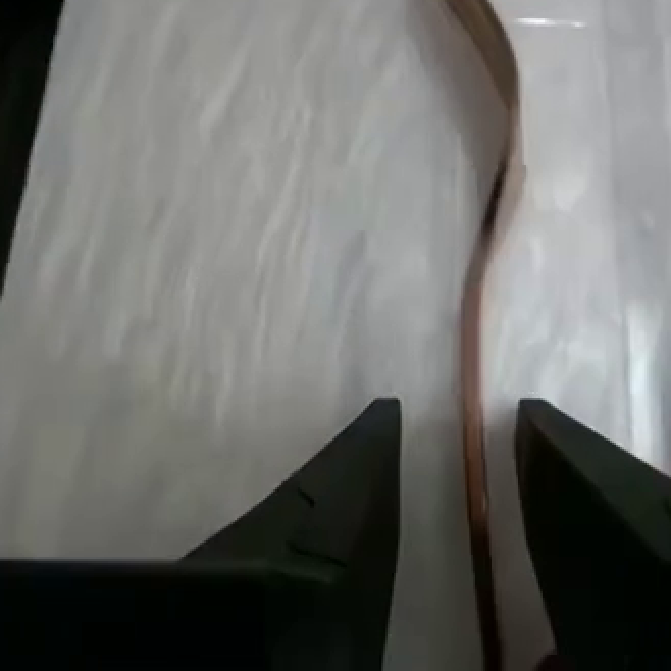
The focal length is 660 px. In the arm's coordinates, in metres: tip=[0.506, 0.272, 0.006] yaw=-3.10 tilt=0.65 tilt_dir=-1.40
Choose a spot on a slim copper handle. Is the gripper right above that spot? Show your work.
Slim copper handle: at (474, 353)
Going straight down, the gripper lands at: (461, 418)
Offset right in the picture ~ 0.002 m
Offset up in the picture ~ 0.010 m
Picture right, in the arm's axes = (cos(yaw), sin(yaw)) = (cos(-3.10), sin(-3.10)) = (-0.999, -0.042)
Picture up, in the arm's axes = (-sin(yaw), cos(yaw)) = (0.042, -0.999)
Move = offset right * picture right + offset up * picture up = 0.002 * (-0.999, -0.042) + 0.010 * (0.042, -0.999) = (-0.002, -0.010) m
Target = tip + move = (0.506, 0.272) + (-0.002, -0.010) = (0.504, 0.262) m
Distance to move = sqrt((-0.002)**2 + (-0.010)**2) = 0.010 m
Lined up (within 0.02 m)? 0.010 < 0.02, so yes
